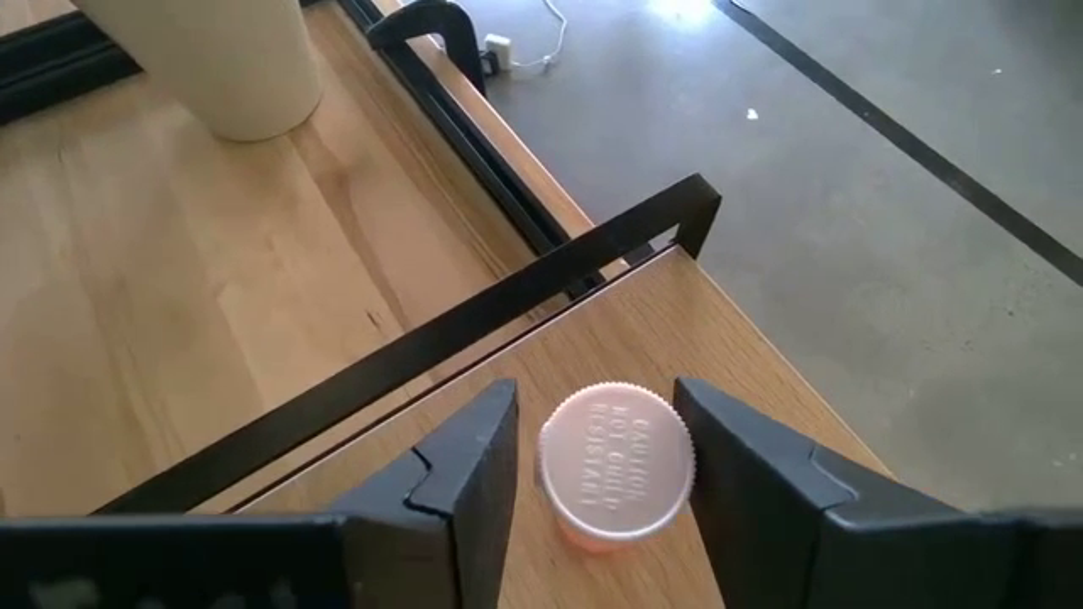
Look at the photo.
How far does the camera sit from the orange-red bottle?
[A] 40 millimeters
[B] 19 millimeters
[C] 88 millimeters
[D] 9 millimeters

C

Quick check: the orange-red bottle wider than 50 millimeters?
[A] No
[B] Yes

A

